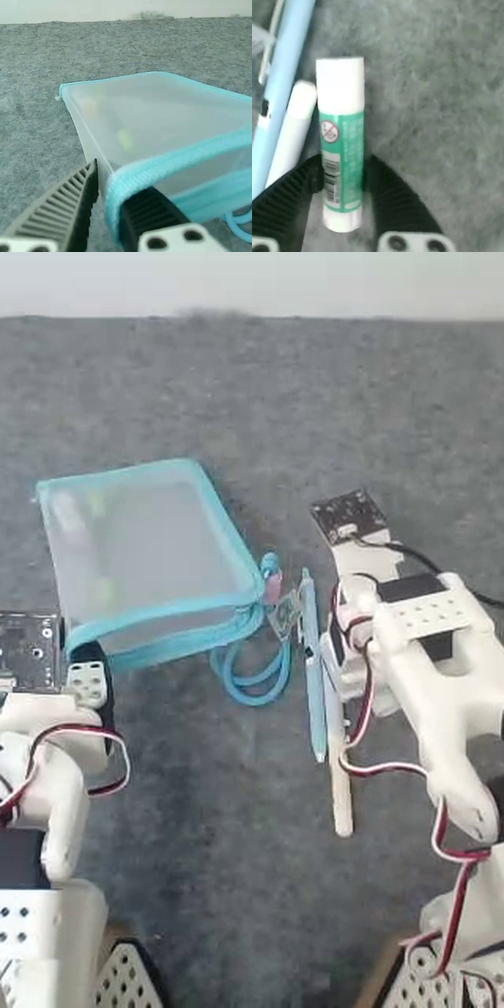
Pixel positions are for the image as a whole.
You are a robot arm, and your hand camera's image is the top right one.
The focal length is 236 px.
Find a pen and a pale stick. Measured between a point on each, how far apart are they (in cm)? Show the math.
Pen: at (278, 78), depth ~ 10.1 cm
Pale stick: at (294, 132), depth ~ 10.7 cm
Gap across the image ~ 2.3 cm
Depth gap = 10.7 - 10.1 = 0.6 cm
Distance = sqrt(gap across the image**2 + depth gap**2) = sqrt(2.3**2 + 0.6**2) = 2.4 cm
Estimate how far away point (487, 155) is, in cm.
11.8
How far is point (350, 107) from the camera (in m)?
0.10
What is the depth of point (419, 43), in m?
0.10
